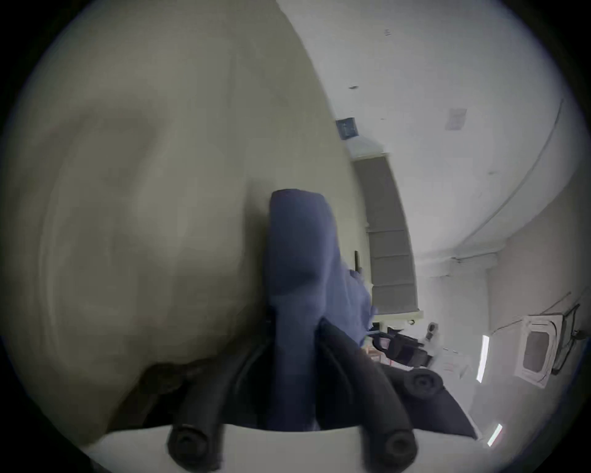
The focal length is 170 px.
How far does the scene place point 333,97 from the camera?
834mm

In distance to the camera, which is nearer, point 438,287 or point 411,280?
point 411,280

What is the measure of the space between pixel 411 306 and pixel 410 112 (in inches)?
49.44

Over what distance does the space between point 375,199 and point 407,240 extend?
1.123 feet

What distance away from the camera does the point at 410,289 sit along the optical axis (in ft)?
2.676

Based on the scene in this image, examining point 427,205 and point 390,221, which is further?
point 427,205

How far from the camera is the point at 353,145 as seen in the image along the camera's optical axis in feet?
3.960

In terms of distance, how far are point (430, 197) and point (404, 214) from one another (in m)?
1.199

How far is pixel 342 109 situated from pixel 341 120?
3.65 inches

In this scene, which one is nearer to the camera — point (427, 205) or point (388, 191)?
point (388, 191)

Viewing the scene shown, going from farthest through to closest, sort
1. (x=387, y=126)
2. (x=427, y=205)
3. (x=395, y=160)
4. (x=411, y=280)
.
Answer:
1. (x=427, y=205)
2. (x=395, y=160)
3. (x=387, y=126)
4. (x=411, y=280)

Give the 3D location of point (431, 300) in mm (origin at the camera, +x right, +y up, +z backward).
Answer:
(4036, -1880, -3961)

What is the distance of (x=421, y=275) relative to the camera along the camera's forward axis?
170.09 inches

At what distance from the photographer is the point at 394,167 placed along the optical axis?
1359 millimetres

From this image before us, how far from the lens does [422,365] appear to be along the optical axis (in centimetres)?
20.6

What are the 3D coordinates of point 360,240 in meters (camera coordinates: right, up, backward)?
(0.289, -0.012, -0.744)

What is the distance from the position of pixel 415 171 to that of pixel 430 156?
23.9 cm

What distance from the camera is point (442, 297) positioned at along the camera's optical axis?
3831 millimetres

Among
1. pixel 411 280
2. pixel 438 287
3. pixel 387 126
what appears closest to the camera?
pixel 411 280

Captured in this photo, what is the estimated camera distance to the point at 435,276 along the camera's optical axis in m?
4.088

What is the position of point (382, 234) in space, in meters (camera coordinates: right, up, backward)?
(0.525, 0.017, -0.981)

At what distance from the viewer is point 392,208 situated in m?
1.012

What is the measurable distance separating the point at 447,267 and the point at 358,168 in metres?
5.232
